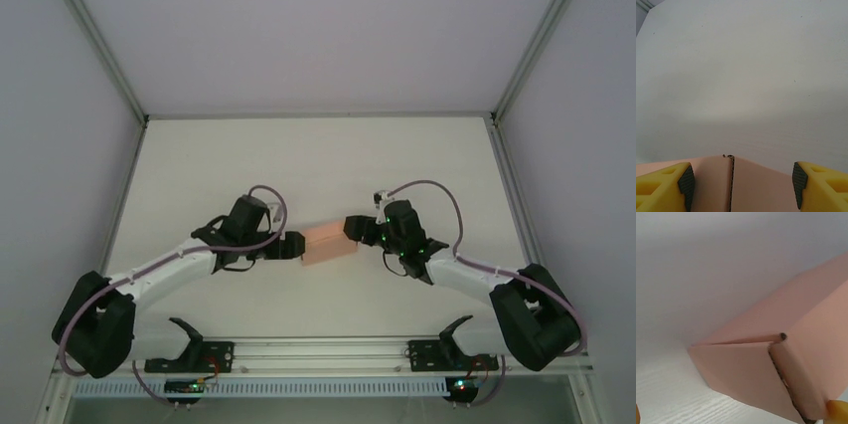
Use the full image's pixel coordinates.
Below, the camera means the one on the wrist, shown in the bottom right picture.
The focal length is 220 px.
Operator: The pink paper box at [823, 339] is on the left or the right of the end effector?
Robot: right
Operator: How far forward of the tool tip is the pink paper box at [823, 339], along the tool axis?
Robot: 14mm
